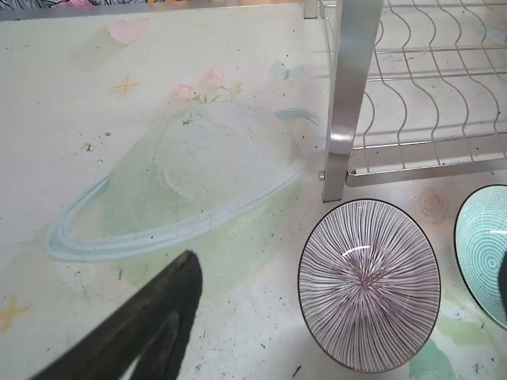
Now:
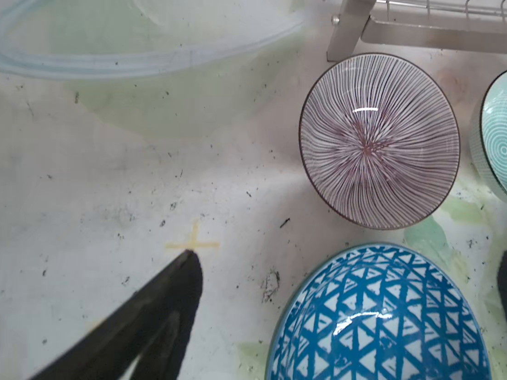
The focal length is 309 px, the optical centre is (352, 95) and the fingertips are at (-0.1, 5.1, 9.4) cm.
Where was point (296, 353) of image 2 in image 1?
out of view
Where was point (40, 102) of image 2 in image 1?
[92, 284]
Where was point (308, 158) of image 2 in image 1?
[306, 307]
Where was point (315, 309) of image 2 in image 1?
out of view
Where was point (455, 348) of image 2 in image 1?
out of view
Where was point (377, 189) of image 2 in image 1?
[376, 325]
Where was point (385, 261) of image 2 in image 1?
out of view
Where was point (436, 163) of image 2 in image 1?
[422, 292]
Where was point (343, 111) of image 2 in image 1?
[339, 250]
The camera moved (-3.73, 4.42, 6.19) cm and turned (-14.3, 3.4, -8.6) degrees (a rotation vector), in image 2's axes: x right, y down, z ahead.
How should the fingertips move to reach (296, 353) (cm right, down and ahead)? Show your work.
Same point in image 1: out of view, so can't triangulate
Depth by eye ≈ 17.8 cm
Right of the camera ≈ -3.2 cm
Down from the camera ≈ 13.9 cm
Offset = (right, down, depth) - fingertips = (-3.2, 13.9, 17.8) - (-0.1, 5.1, 9.4) = (-3.1, 8.8, 8.4) cm
Is that point where the fingertips would close? no
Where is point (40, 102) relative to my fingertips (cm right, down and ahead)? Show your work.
Same point in image 1: (92, 284)
Lens distortion: small, but non-square pixels can throw off triangulation
Depth by eye ≈ 22.0 cm
Right of the camera = (x - centre x) · depth / focal length = (40 - 352) · 22.0 / 309 = -22.2 cm
Down from the camera = (y - centre y) · depth / focal length = (102 - 95) · 22.0 / 309 = 0.5 cm
Offset = (right, down, depth) - fingertips = (-22.2, 0.5, 22.0) - (-0.1, 5.1, 9.4) = (-22.1, -4.6, 12.6) cm
Is that point where the fingertips would close? no
